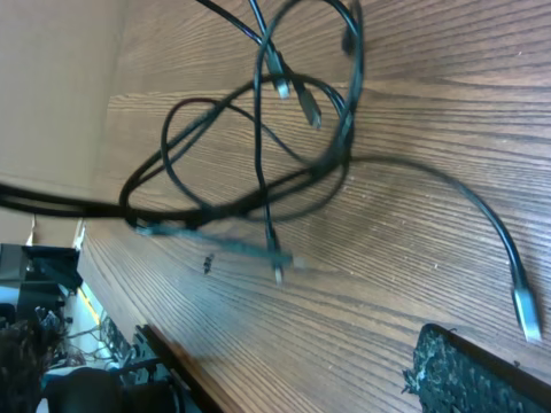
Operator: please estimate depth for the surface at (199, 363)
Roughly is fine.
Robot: 458 millimetres
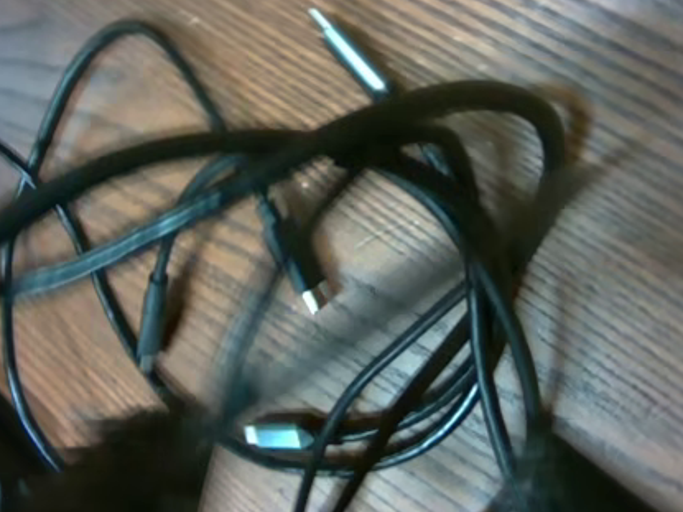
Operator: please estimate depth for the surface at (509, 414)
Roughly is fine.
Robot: 148 millimetres
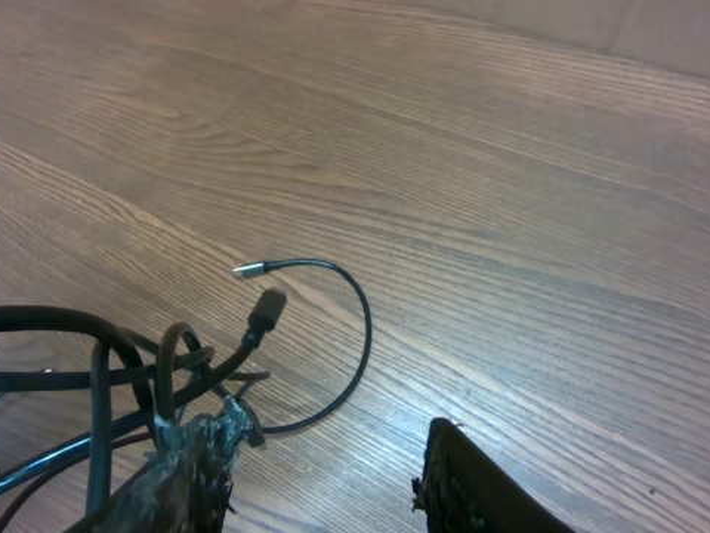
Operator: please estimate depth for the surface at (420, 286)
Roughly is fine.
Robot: 429 millimetres
